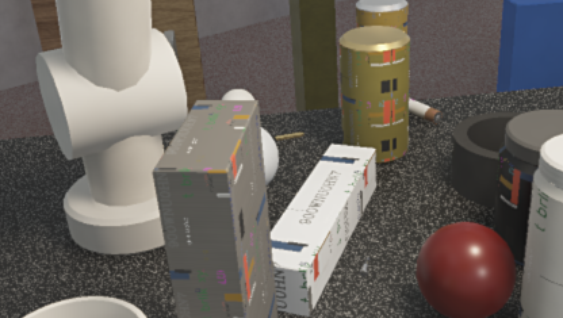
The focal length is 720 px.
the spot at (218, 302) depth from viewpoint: 15 in
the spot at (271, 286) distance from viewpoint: 18 in
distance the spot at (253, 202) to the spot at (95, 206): 9 in
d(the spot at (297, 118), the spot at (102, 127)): 12 in
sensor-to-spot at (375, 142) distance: 27 in
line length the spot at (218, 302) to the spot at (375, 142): 13 in
